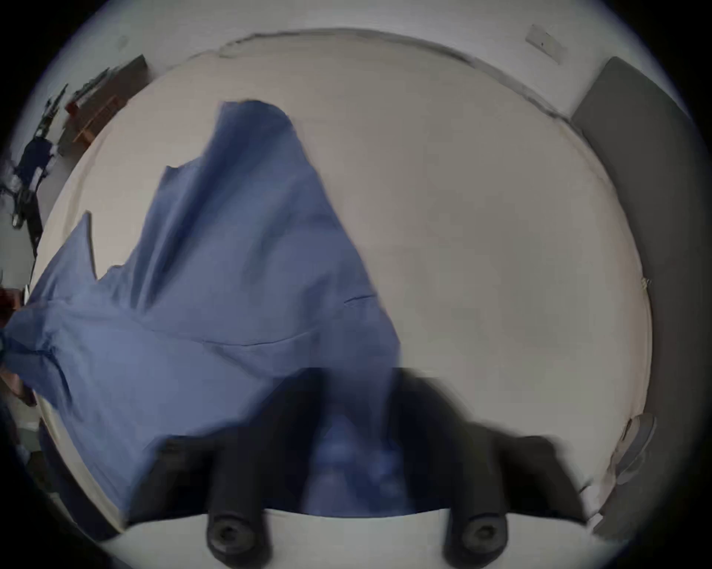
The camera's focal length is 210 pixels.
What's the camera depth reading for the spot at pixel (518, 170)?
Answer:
0.157 m
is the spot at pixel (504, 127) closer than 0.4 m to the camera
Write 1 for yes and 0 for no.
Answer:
1
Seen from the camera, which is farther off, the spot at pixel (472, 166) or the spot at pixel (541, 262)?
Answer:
the spot at pixel (472, 166)
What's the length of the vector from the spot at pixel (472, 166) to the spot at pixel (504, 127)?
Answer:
0.136 m
